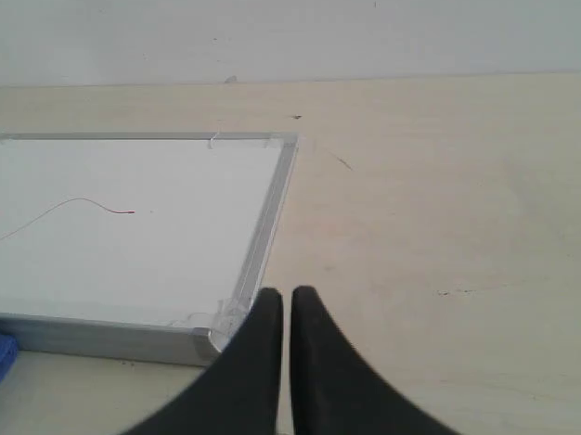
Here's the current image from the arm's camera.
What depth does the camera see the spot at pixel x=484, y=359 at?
28.9 centimetres
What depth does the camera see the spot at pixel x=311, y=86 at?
64.5 centimetres
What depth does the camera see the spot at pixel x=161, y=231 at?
41.6 centimetres
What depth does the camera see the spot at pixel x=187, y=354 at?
30.3 centimetres
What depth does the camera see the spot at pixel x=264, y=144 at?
52.4 centimetres
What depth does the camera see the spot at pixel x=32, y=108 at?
67.4 centimetres
